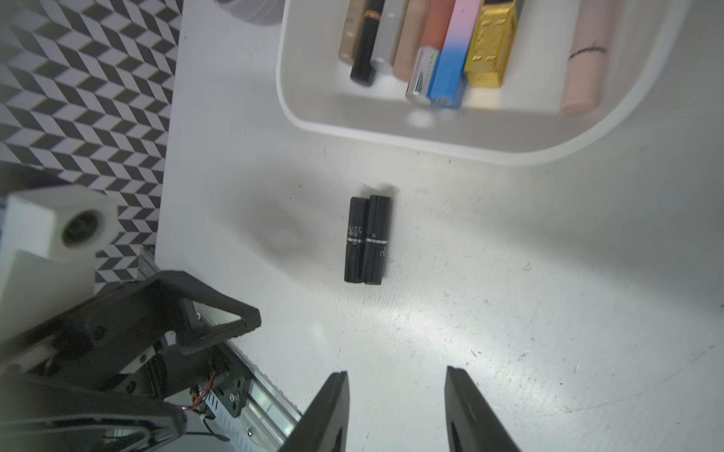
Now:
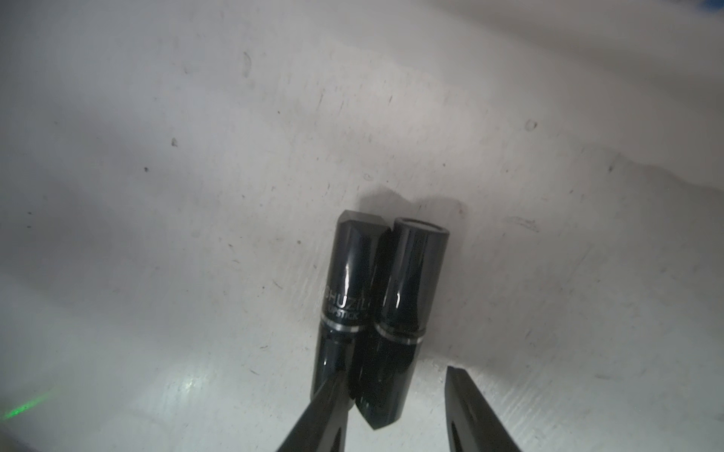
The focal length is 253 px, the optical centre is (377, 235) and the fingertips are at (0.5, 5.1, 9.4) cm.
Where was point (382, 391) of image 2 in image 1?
[372, 265]
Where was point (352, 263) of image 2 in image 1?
[355, 213]
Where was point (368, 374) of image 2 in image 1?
[365, 260]
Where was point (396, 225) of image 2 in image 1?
[371, 196]
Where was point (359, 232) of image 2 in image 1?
[357, 201]
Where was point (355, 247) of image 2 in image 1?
[356, 207]
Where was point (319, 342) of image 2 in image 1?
[346, 248]
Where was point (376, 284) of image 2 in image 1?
[364, 221]
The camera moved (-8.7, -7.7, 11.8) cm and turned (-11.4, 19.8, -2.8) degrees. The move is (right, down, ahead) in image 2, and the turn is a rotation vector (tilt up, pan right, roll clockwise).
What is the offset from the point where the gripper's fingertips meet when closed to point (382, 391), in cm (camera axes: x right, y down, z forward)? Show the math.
Match in image 1: (372, 265)
Lens distortion: small
Corrected for the turn = (372, 265) rotated by (11.4, -19.8, 2.8) degrees = (280, 212)
Disparity in y = 212 - 391 = -179 px
Pixels from centre = 212 - 235 = -23 px
Depth = (focal length · move down - pixels from centre · move ahead) / disparity = (253 · (-7.7) - (-23) · 11.8) / (-179) = (-1948.1 - (-271.4)) / (-179) = -1676.7 / (-179) = 9.4 cm
Right of the camera ≈ 0.1 cm
Down from the camera ≈ 5.4 cm
Offset = (right, down, depth) - fingertips = (0.1, 5.4, 9.4) - (0.5, 5.1, 9.4) = (-0.4, 0.3, 0.0) cm
Between the fingers? yes
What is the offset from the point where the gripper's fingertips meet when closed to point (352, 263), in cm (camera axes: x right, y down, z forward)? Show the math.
Match in image 1: (355, 213)
Lens distortion: small
Corrected for the turn = (355, 213) rotated by (11.4, -19.8, 2.8) degrees = (260, 152)
Disparity in y = 152 - 263 = -111 px
Pixels from centre = 152 - 235 = -83 px
Depth = (focal length · move down - pixels from centre · move ahead) / disparity = (253 · (-7.7) - (-83) · 11.8) / (-111) = (-1948.1 - (-979.4)) / (-111) = -968.7 / (-111) = 8.7 cm
Right of the camera = (x - centre x) · depth / focal length = (352 - 377) · 8.7 / 253 = -0.9 cm
Down from the camera = (y - centre y) · depth / focal length = (263 - 235) · 8.7 / 253 = 1.0 cm
Offset = (right, down, depth) - fingertips = (-0.9, 1.0, 8.7) - (0.5, 5.1, 9.4) = (-1.4, -4.1, -0.7) cm
Between the fingers? no
